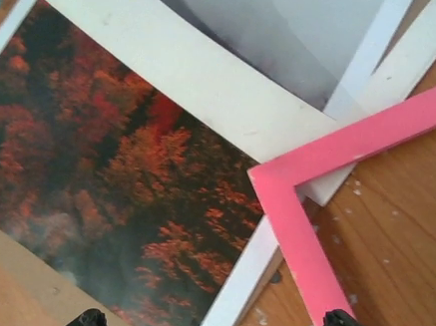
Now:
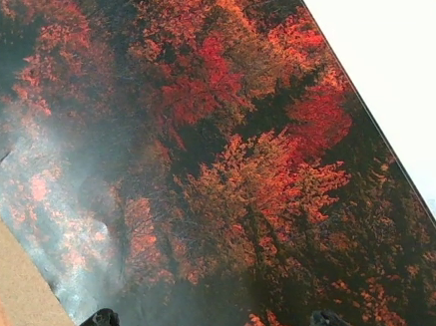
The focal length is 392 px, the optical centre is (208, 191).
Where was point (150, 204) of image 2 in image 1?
[88, 192]
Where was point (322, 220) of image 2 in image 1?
[182, 161]
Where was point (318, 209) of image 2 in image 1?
[179, 156]
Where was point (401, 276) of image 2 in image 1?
[233, 171]
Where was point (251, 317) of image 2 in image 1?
[160, 229]
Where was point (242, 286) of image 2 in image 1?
[150, 214]
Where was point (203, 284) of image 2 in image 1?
[129, 222]
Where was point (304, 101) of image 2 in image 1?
[153, 104]
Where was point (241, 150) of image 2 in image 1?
[128, 143]
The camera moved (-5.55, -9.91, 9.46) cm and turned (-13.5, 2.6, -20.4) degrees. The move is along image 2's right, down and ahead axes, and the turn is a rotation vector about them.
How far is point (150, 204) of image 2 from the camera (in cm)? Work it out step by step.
Same point in image 1: (88, 192)
Lens distortion: small
With the camera's turn undone = (88, 192) rotated by (13.5, -2.6, 20.4) degrees = (88, 51)
Parallax in y = 51 − 204 = -153 px
Pixels from centre = 51 − 191 = -140 px
Depth = (focal length × move down − pixels from centre × move ahead) ÷ parallax = (392 × (-9.91) − (-140) × 9.46) ÷ (-153) = (-3884.72 − (-1324.4)) ÷ (-153) = -2560.32 ÷ (-153) = 16.7 cm
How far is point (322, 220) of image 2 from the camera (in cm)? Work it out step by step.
Same point in image 1: (182, 161)
Lens distortion: small
With the camera's turn undone = (182, 161) rotated by (13.5, -2.6, 20.4) degrees = (192, 55)
Parallax in y = 55 − 220 = -165 px
Pixels from centre = 55 − 191 = -136 px
Depth = (focal length × move down − pixels from centre × move ahead) ÷ parallax = (392 × (-9.91) − (-136) × 9.46) ÷ (-165) = (-3884.72 − (-1286.56)) ÷ (-165) = -2598.16 ÷ (-165) = 15.7 cm
